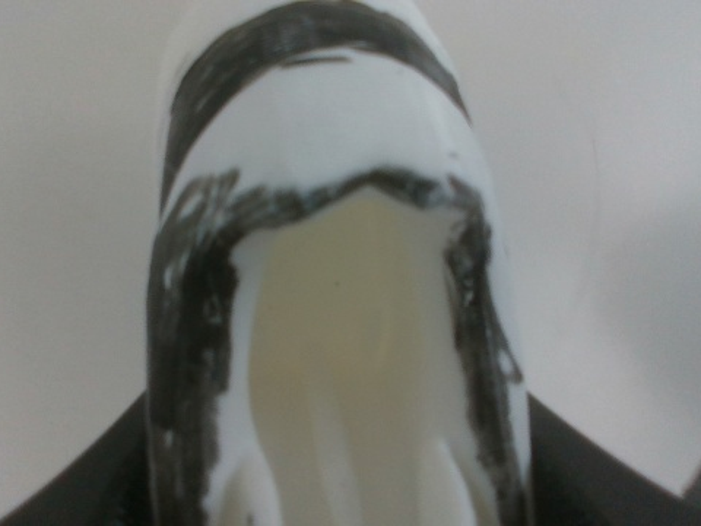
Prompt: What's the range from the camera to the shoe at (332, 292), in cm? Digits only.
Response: 7.9

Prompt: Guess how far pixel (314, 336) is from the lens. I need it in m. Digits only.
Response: 0.080

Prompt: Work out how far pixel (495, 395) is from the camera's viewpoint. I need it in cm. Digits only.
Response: 10.8

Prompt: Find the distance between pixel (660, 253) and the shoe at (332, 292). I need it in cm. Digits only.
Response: 14.6

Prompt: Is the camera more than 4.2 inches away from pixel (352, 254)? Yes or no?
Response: No.

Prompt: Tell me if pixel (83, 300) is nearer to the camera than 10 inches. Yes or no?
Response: Yes.

